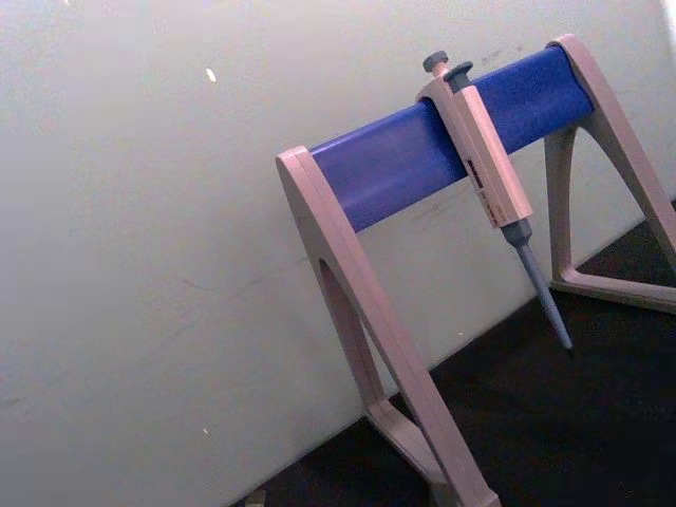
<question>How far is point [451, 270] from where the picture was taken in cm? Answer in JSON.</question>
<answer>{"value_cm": 44.9}</answer>
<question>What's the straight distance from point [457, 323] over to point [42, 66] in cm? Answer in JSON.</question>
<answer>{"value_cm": 43.8}</answer>
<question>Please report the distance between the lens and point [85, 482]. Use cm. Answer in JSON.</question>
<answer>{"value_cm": 36.6}</answer>
